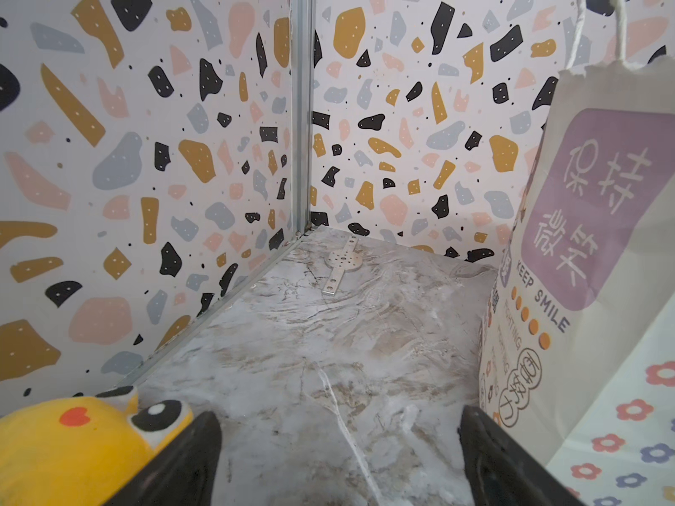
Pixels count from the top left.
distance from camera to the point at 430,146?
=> 20.5 inches
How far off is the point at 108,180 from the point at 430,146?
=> 18.7 inches
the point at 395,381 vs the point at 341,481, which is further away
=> The point at 395,381
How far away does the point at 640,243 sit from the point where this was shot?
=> 4.4 inches
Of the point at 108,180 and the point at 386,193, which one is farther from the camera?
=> The point at 386,193
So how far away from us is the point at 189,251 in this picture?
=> 15.4 inches
